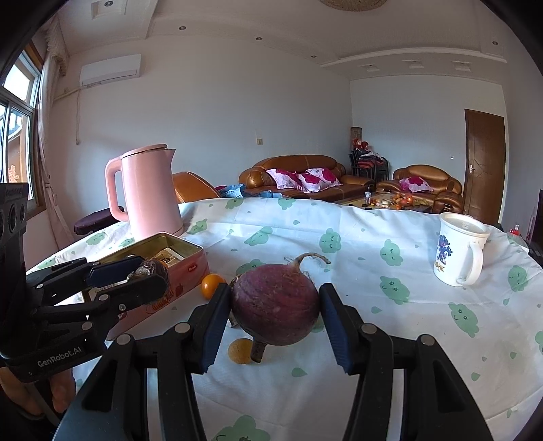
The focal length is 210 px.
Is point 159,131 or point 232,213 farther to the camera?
point 159,131

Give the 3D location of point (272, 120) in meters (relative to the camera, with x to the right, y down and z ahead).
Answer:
(-0.022, -1.767, 2.917)

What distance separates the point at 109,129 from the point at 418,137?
491.9cm

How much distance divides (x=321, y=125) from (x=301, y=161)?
112.5 centimetres

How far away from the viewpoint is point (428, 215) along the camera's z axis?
1.163 feet

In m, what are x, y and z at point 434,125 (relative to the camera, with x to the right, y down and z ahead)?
(3.003, -2.023, 2.631)

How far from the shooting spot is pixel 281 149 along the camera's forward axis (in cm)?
315.0

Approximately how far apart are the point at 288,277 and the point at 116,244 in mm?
540

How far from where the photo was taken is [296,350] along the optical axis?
18.1 cm

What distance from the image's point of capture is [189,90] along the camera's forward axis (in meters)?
2.049

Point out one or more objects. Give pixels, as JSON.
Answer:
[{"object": "mug", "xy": [458, 251]}]

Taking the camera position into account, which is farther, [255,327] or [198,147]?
[198,147]

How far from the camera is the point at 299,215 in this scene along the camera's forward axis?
44.7 cm

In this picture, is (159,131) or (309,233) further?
(159,131)

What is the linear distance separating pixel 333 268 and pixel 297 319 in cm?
23.1

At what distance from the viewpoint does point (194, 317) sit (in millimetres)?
85

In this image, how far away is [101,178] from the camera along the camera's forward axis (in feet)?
5.691

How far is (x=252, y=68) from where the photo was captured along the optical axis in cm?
242.1
